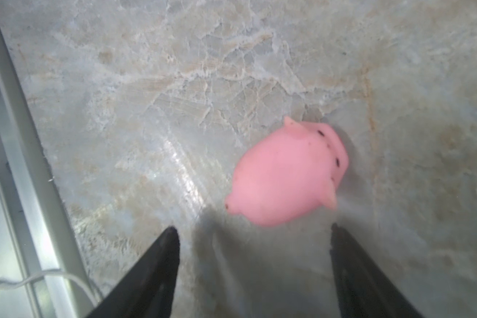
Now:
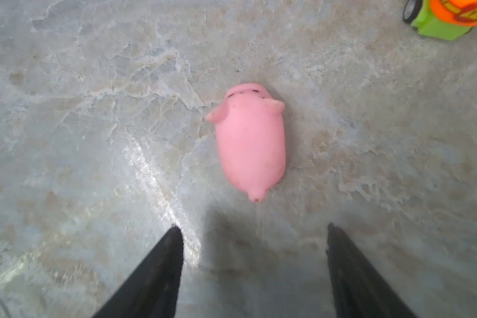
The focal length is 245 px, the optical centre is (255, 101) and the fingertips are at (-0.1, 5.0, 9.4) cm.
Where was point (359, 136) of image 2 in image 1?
out of view
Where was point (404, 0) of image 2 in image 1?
out of view
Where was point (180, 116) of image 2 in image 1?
[280, 101]
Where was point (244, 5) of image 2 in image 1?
out of view
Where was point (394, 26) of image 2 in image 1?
out of view
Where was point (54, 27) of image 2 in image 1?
[142, 5]
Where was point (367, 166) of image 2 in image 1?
out of view
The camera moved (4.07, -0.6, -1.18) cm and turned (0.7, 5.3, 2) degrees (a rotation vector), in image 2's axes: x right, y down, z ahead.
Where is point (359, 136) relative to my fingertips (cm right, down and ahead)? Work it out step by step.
Match in image 1: out of view, so can't triangulate
Depth: about 12.3 cm
Right of the camera: about 5.3 cm
Down from the camera: about 1.6 cm
From the fingertips = (right, down, depth) - fingertips = (5.3, 1.6, 12.3) - (-0.1, 5.0, 9.4) = (5.4, -3.4, 2.9) cm
Between the fingers? no
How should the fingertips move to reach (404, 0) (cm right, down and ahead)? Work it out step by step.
Match in image 1: out of view, so can't triangulate
Depth: about 13.7 cm
Right of the camera: about 8.4 cm
Down from the camera: about -5.3 cm
From the fingertips = (right, down, depth) - fingertips = (8.4, -5.3, 13.7) - (-0.1, 5.0, 9.4) = (8.5, -10.3, 4.3) cm
Between the fingers? no
